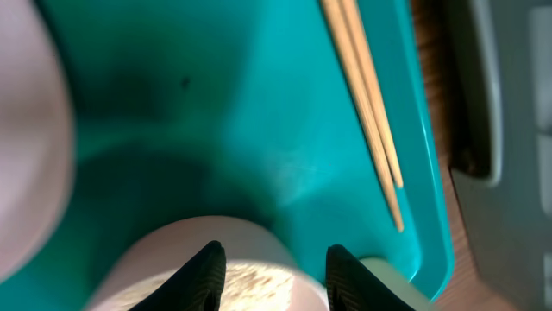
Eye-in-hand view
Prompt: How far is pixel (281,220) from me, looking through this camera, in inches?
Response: 6.3

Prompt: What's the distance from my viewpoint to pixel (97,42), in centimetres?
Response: 10.4

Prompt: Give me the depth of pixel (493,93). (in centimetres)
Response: 11.6

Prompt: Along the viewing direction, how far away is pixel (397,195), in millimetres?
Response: 172

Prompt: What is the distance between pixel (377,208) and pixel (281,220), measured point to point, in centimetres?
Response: 6.2

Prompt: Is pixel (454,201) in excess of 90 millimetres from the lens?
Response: Yes

